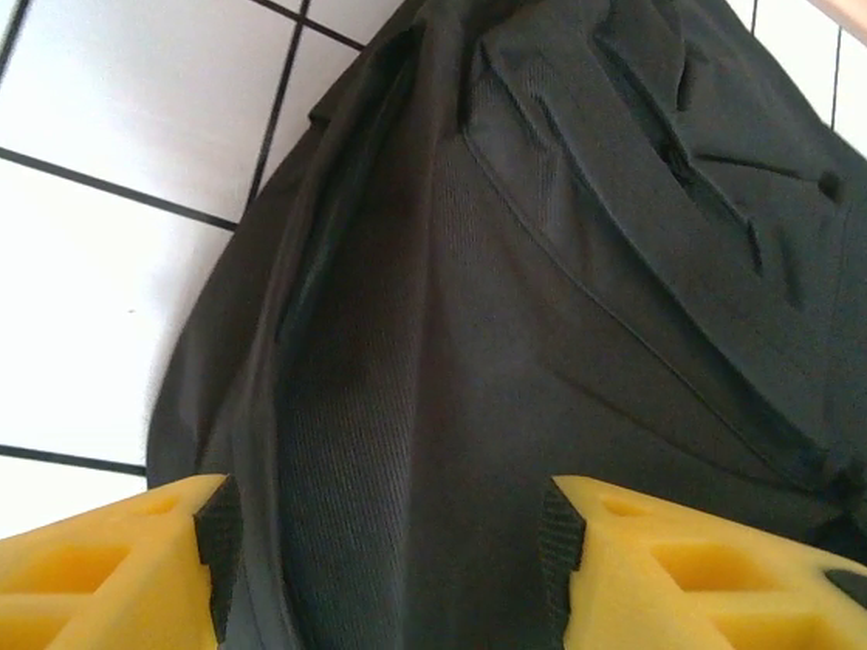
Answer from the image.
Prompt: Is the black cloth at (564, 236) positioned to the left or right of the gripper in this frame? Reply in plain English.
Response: Relative to the end effector, the black cloth at (564, 236) falls on the right.

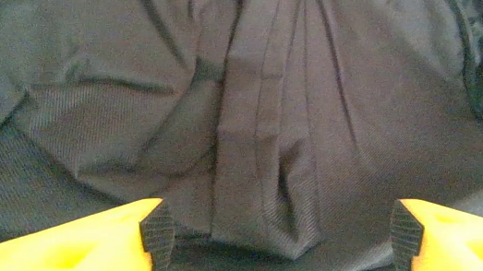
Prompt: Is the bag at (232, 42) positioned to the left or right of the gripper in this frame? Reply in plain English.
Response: Relative to the end effector, the bag at (232, 42) falls on the left.

